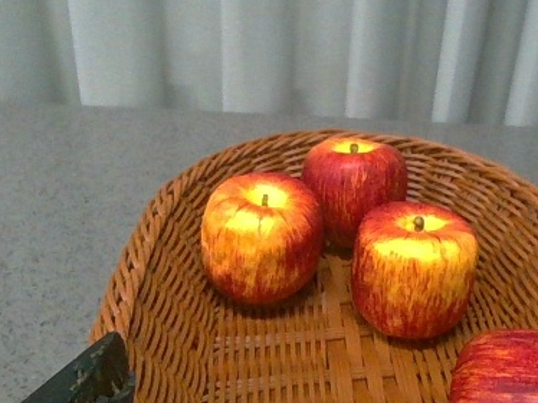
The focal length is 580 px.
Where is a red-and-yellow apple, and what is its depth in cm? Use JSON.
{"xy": [263, 239], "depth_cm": 29.3}
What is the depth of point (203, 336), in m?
0.300
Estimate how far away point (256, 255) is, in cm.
29.5
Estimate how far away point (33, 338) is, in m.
0.318
